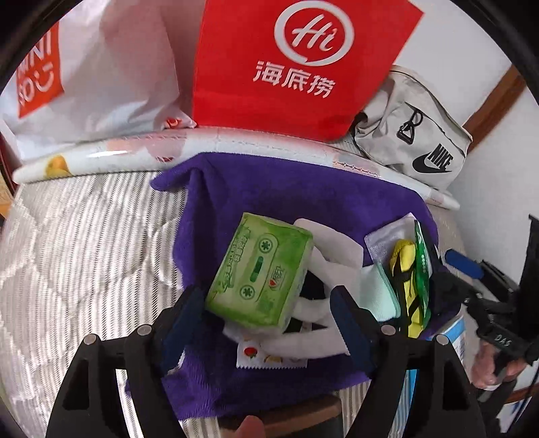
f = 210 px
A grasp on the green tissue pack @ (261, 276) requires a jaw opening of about 5.4 cm.
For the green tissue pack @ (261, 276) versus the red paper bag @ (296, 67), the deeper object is the red paper bag.
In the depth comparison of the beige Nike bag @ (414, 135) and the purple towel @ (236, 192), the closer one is the purple towel.
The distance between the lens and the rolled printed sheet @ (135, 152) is 15.8 cm.
